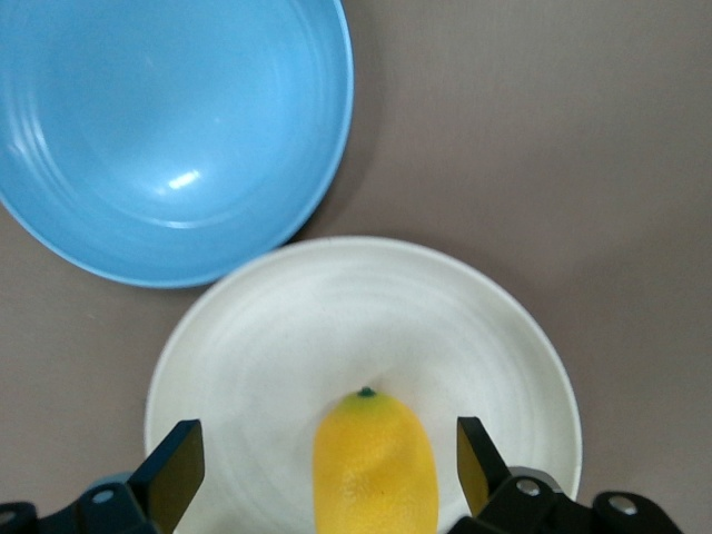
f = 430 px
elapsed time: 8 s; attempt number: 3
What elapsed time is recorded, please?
The recorded elapsed time is 8 seconds.

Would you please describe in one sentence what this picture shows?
The picture shows a yellow lemon on a white plate between the two dark fingers of a gripper, with a blue dish nearby on a plain brownish-grey surface.

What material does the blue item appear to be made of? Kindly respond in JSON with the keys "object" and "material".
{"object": "blue item", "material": "plastic or glazed ceramic"}

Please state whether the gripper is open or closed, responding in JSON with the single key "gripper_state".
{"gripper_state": "open"}

Taking 400 mm as the threshold, is the spot at pixel x=137, y=432 beyond it from the camera?
no

Where along the depth axis is the spot at pixel x=10, y=246, counting from the camera? In millimeters, please. A rough figure will do. Tell me briefly.
249 mm or so.

Camera-to-lemon @ x=374, y=463 range? In millimeters, please. A rough figure will do. Tell me briefly.
Estimated at 172 mm.

Find the distance between the plate @ x=277, y=334 and the camera. In millimeters, please. A rough figure will do. Tell me briefly.
Depth: 229 mm.

